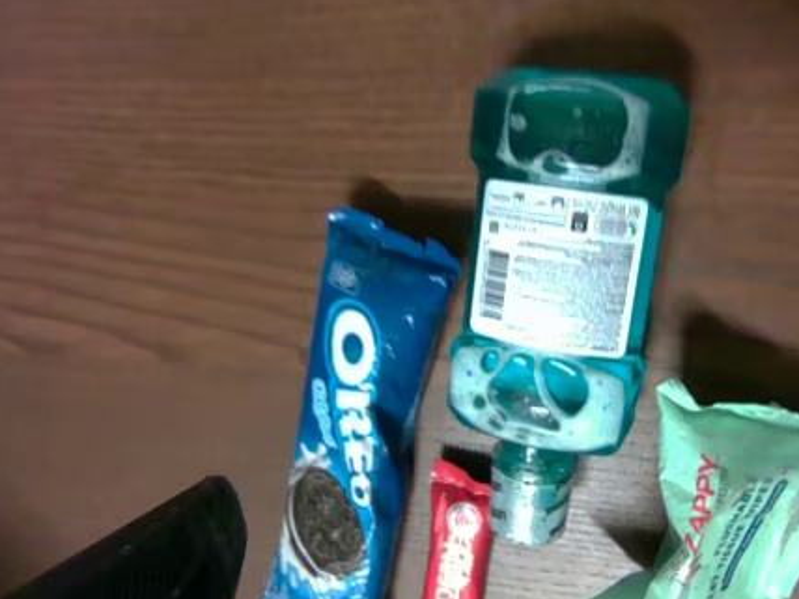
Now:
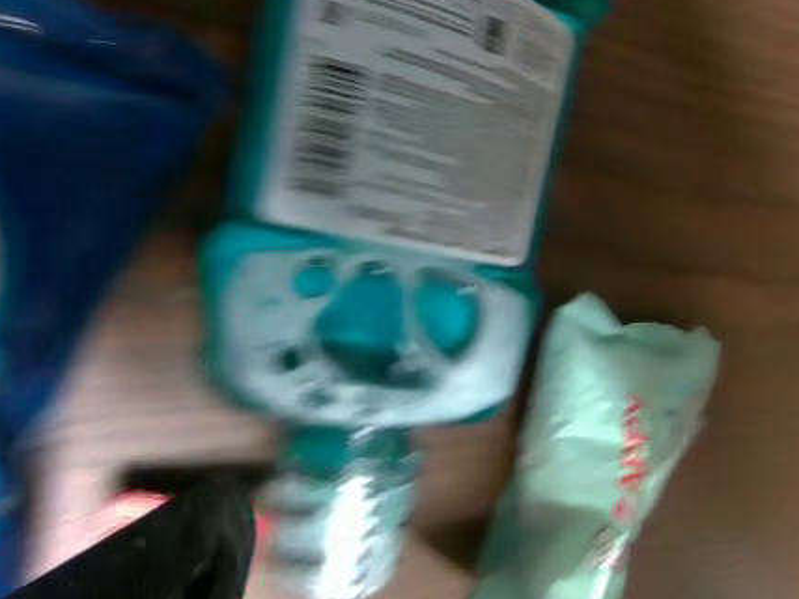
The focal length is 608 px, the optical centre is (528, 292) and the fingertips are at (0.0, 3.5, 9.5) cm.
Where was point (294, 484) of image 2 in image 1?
[496, 469]
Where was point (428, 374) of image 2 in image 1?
[553, 420]
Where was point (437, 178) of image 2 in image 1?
[553, 307]
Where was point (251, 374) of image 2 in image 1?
[464, 407]
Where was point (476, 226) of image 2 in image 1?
[581, 334]
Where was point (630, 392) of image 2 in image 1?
[702, 455]
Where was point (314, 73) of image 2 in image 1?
[487, 258]
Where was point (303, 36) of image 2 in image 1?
[483, 240]
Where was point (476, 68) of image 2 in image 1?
[570, 243]
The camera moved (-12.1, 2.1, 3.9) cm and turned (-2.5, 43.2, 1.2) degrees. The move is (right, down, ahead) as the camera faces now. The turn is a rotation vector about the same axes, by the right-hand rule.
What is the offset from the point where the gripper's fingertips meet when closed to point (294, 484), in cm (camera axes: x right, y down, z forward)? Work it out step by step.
In image 1: (496, 469)
Lens distortion: small
Corrected for the turn = (496, 469) rotated by (2.5, -43.2, -1.2) degrees = (-94, 516)
Parallax in x = -94 − 294 = -388 px
Pixels from centre = -94 − 528 = -622 px
Depth = (focal length × move right − pixels from centre × move ahead) ÷ parallax = (608 × (-12.1) − (-622) × 3.9) ÷ (-388) = (-7356.8 − (-2425.8)) ÷ (-388) = -4931 ÷ (-388) = 12.7 cm
Right of the camera = (x − centre x) × depth ÷ focal length = (294 − 528) × 12.7 ÷ 608 = -4.9 cm
Down from the camera = (y − centre y) × depth ÷ focal length = (484 − 292) × 12.7 ÷ 608 = 4.0 cm
From the fingertips = (right, down, depth) − fingertips = (-4.9, 4.0, 12.7) − (0.0, 3.5, 9.5) = (-4.9, 0.5, 3.2) cm
Between the fingers? no
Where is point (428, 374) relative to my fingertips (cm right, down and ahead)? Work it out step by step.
In image 1: (553, 420)
Lens distortion: small
Corrected for the turn = (553, 420) rotated by (2.5, -43.2, -1.2) degrees = (9, 432)
Parallax in x = 9 − 428 = -419 px
Pixels from centre = 9 − 528 = -519 px
Depth = (focal length × move right − pixels from centre × move ahead) ÷ parallax = (608 × (-12.1) − (-519) × 3.9) ÷ (-419) = (-7356.8 − (-2024.1)) ÷ (-419) = -5332.7 ÷ (-419) = 12.7 cm
Right of the camera = (x − centre x) × depth ÷ focal length = (428 − 528) × 12.7 ÷ 608 = -2.1 cm
Down from the camera = (y − centre y) × depth ÷ focal length = (374 − 292) × 12.7 ÷ 608 = 1.7 cm
From the fingertips = (right, down, depth) − fingertips = (-2.1, 1.7, 12.7) − (0.0, 3.5, 9.5) = (-2.1, -1.8, 3.2) cm
Between the fingers? no
